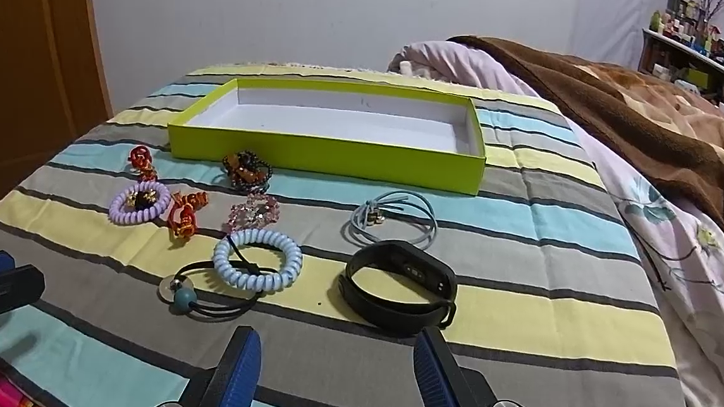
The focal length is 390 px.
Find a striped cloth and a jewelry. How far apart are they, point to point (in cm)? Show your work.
Striped cloth: at (559, 323), depth ≈ 19.6 cm
Jewelry: at (275, 281), depth ≈ 21.4 cm
Difference across the image ≈ 16.6 cm
Depth difference = 21.4 - 19.6 = 1.8 cm
Distance = √(difference across the image² + depth difference²) = √(16.6² + 1.8²) = 16.7 cm
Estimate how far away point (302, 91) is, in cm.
42.7
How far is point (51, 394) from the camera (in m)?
0.15
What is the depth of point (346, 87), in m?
0.42
